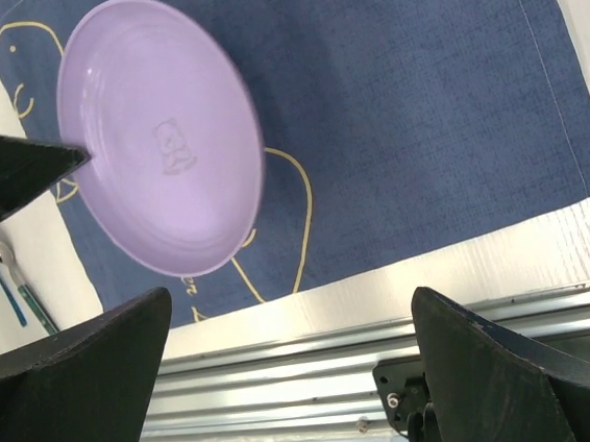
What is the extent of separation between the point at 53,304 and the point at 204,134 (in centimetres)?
39.6

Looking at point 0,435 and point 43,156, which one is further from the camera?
point 43,156

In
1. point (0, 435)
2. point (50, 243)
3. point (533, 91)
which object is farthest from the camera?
point (50, 243)

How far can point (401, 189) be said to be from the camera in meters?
0.342

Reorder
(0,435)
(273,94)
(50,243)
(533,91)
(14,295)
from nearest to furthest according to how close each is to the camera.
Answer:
(0,435), (533,91), (273,94), (50,243), (14,295)

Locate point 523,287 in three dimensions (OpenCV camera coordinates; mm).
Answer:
(185, 53, 323)

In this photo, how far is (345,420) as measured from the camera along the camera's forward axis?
40.7cm

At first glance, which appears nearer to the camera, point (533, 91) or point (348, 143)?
point (533, 91)

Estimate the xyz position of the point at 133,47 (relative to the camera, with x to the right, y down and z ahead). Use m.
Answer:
(-0.116, -0.125, 0.298)

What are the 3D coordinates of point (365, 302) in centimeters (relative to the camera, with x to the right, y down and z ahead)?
(6.5, 7.6, 37.5)

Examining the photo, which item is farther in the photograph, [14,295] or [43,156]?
[14,295]

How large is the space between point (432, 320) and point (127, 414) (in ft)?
0.304

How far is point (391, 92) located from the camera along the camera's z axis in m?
0.331

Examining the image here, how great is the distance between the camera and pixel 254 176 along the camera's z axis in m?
0.274

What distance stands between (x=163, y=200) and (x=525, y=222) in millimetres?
291

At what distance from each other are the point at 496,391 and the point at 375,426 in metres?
0.353

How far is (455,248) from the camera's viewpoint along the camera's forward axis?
33.6 centimetres

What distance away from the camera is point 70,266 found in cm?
51.8

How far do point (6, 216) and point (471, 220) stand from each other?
0.360m

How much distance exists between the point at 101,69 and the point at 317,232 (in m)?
0.221

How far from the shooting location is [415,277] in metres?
0.354

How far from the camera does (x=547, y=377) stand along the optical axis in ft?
0.223

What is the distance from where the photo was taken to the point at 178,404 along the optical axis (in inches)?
19.44
